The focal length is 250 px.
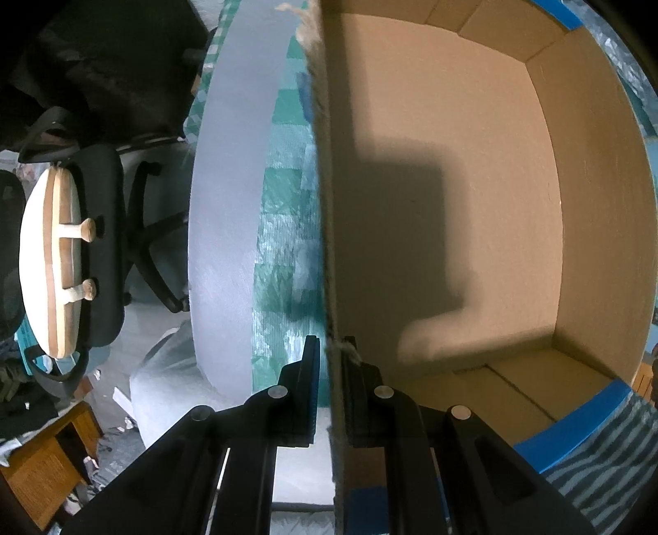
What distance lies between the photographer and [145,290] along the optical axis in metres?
0.842

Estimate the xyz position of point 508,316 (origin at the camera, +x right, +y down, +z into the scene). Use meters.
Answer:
(0.143, 0.031, 0.160)

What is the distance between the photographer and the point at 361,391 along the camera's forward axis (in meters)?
0.082

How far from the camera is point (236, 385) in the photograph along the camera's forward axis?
0.156 metres

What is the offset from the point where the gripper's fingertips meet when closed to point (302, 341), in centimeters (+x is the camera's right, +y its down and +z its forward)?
(-1.5, 0.5, 2.2)

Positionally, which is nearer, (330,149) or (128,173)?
(330,149)

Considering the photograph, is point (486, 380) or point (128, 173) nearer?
point (486, 380)

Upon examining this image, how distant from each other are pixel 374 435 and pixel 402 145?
0.510ft

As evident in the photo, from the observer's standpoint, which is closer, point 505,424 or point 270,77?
point 505,424

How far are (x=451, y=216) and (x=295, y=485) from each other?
652 millimetres

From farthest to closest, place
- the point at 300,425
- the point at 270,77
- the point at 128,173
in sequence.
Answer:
the point at 128,173 → the point at 270,77 → the point at 300,425

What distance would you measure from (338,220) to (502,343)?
160mm

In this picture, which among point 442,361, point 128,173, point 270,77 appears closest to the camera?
point 270,77

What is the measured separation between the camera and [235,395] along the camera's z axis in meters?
0.157

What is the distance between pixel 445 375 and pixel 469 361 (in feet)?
0.083

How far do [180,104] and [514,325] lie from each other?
0.980m

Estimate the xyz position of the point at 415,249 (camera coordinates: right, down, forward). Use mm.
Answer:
(55, -17, 151)

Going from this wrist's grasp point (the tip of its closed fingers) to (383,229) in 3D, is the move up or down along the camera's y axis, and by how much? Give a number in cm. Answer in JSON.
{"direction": "up", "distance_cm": 6.4}

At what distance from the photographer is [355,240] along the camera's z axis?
0.149m

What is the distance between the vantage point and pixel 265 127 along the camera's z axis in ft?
0.438

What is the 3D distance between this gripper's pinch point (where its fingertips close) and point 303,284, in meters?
0.038

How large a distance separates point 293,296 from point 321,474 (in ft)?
1.783

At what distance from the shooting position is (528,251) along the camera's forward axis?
0.154 m

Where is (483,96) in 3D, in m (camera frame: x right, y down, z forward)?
(0.128, -0.149, 0.136)

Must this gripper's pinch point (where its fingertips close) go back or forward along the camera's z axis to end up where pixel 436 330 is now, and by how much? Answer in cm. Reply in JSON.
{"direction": "forward", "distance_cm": 2.7}

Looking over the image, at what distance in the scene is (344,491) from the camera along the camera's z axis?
70mm

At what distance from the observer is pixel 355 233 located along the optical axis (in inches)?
5.83
